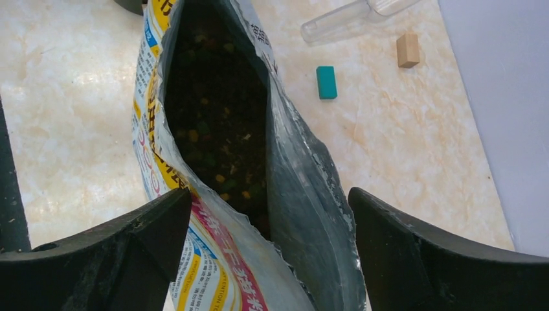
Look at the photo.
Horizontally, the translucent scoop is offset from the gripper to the right.
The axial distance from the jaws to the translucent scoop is 405 millimetres.
